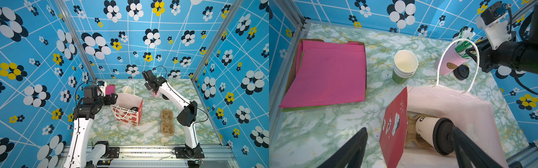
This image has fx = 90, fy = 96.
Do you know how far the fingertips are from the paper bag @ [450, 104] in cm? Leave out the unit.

21.7

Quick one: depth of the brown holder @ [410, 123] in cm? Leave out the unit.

36.0

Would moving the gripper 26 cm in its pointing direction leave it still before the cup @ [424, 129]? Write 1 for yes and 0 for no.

0

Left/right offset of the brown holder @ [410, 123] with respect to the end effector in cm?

right by 1.2

